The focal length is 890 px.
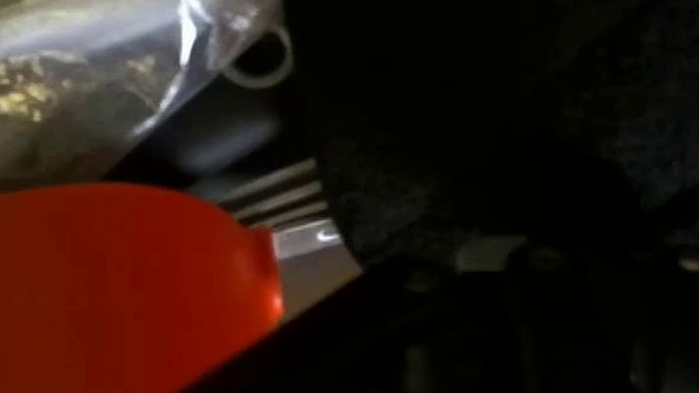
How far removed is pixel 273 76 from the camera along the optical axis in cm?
18.0

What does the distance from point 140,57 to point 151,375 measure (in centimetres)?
6.2

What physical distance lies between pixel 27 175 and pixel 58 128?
0.039 feet

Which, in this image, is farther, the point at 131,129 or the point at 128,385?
the point at 131,129

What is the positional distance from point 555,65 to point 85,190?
0.281ft

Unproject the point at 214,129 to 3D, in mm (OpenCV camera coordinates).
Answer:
(-27, -14, 182)

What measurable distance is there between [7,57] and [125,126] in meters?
0.025

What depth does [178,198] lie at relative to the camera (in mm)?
168

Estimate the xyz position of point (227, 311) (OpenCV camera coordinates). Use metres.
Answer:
(-0.021, 0.020, 0.161)

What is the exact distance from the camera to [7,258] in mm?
151

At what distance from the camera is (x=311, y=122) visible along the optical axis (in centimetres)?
15.8

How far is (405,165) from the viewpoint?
0.158m

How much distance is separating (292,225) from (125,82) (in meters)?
0.047

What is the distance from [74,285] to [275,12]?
6.3cm

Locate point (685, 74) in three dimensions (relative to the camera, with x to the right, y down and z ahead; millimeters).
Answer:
(60, -22, 155)

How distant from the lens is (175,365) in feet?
0.489

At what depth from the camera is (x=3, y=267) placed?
15.0cm

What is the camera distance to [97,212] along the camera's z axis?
0.158 m

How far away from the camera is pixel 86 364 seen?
0.144 m

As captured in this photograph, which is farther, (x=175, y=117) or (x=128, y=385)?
(x=175, y=117)
